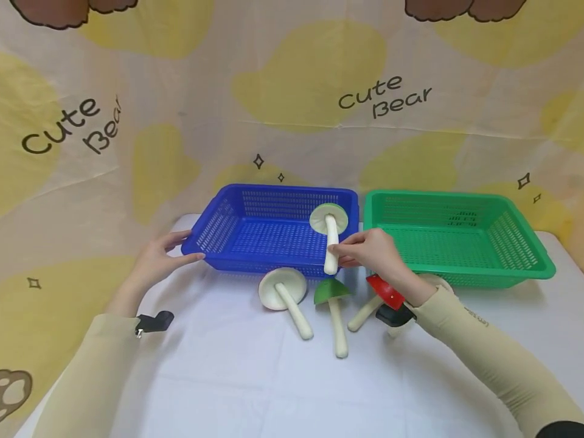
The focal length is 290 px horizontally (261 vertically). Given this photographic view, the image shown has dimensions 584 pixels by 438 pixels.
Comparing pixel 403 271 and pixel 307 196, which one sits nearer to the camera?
pixel 403 271

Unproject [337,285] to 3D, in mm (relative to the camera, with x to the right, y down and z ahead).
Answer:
(87, 143, 547)

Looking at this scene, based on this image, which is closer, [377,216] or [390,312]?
[390,312]

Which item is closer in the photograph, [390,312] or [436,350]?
[390,312]

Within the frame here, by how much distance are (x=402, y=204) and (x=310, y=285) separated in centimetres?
32.4

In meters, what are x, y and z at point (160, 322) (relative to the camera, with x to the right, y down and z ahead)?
(-0.213, 0.189, 0.505)

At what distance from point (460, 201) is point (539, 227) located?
0.217m

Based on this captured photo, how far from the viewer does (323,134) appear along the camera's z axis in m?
0.642

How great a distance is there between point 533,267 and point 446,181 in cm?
27.8

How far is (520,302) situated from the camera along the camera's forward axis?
0.566 metres

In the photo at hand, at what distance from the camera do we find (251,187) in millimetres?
765

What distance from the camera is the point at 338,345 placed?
0.499 metres

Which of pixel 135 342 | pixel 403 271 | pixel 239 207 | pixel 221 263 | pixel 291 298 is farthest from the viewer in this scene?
pixel 239 207

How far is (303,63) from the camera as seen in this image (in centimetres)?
53.6

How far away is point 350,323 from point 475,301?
0.991 ft

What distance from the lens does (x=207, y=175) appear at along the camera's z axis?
763 mm

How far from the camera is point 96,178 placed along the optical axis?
551 mm

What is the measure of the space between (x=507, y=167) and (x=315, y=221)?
48.1cm

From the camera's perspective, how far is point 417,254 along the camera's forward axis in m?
0.667

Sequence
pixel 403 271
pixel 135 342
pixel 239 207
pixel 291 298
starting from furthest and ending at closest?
pixel 239 207, pixel 291 298, pixel 135 342, pixel 403 271

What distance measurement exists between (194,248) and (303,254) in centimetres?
23.8

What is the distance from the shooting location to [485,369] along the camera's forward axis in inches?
12.77

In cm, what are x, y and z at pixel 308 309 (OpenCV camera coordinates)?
(3.4, 20.2, 58.0)
